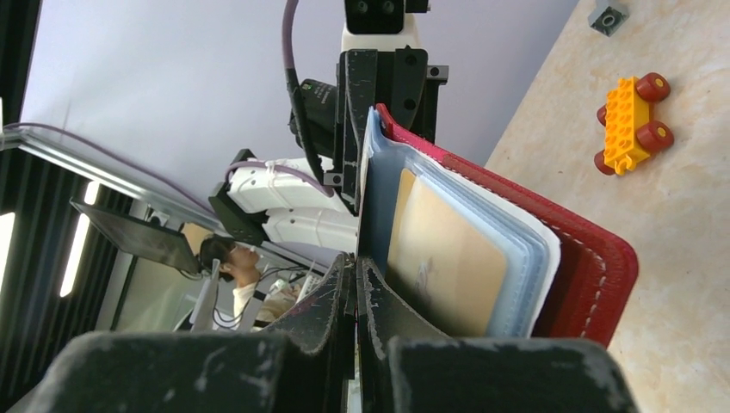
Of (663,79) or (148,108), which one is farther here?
(148,108)

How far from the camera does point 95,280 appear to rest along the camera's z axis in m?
3.53

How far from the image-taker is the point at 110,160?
2.669 feet

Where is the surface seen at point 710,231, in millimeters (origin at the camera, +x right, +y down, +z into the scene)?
(247, 16, 263)

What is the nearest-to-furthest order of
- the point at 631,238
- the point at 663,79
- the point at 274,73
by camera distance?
1. the point at 631,238
2. the point at 663,79
3. the point at 274,73

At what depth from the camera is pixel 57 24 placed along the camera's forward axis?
713 millimetres

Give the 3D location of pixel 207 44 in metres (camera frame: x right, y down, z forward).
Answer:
(-0.305, -0.319, 0.715)

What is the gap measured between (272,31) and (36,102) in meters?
0.53

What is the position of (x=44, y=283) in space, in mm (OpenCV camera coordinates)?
(-2594, 601, 2971)

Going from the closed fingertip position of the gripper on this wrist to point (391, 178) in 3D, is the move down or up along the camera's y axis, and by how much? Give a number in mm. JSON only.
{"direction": "up", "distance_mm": 32}

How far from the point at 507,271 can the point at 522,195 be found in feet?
0.07

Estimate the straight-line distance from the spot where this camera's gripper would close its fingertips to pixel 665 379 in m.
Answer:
0.25

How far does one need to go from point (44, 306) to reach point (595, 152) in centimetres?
403.8

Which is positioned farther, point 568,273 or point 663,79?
point 663,79

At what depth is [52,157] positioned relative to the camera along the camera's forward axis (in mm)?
807

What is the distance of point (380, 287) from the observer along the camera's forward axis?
10.3cm

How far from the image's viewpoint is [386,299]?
9.5 cm

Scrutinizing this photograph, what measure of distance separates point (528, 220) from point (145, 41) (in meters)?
0.85

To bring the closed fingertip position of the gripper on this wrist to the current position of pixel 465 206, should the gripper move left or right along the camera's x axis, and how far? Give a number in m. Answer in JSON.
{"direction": "right", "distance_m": 0.029}

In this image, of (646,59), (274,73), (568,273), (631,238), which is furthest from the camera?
(274,73)

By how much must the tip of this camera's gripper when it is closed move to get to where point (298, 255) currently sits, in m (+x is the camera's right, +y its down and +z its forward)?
(-0.149, 0.087, 0.704)

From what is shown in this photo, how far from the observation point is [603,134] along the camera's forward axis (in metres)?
0.42

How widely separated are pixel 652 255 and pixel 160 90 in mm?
839

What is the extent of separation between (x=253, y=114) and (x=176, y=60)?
179 mm

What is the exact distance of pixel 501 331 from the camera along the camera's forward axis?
0.08 meters

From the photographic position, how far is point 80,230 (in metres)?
3.11

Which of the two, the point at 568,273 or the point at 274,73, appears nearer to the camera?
the point at 568,273
